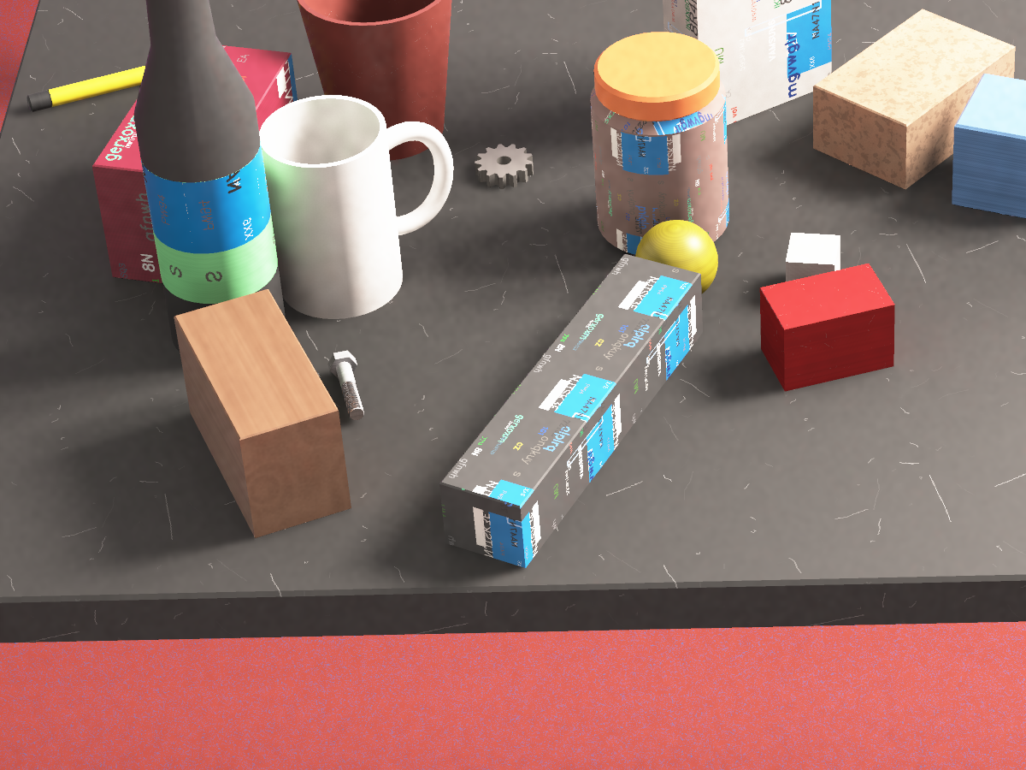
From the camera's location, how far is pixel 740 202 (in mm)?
1674

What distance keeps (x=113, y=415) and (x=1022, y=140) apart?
490 millimetres

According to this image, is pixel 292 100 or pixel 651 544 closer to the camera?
pixel 651 544

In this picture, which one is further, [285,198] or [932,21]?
[932,21]

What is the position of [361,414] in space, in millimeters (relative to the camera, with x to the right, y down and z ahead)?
(-76, 15, 1547)

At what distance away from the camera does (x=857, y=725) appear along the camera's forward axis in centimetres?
254.5

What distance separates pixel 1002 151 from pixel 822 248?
0.372 ft

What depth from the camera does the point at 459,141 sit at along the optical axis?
173.7 centimetres

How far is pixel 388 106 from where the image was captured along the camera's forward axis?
169.8 centimetres

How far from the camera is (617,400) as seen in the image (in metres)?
1.51

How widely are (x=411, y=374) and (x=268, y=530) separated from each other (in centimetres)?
13.5

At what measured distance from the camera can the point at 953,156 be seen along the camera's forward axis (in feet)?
5.38

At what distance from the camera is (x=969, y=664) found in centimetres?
259.2

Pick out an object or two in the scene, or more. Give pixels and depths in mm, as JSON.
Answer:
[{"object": "jar", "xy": [658, 137], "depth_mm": 1582}, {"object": "bolt", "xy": [347, 382], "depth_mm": 1561}]

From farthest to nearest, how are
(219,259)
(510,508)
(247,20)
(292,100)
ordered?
1. (247,20)
2. (292,100)
3. (219,259)
4. (510,508)

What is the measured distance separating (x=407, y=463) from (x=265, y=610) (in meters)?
0.11

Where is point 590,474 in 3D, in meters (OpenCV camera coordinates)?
(0.037, 0.043, 1.501)

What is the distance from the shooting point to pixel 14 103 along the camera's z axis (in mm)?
1797
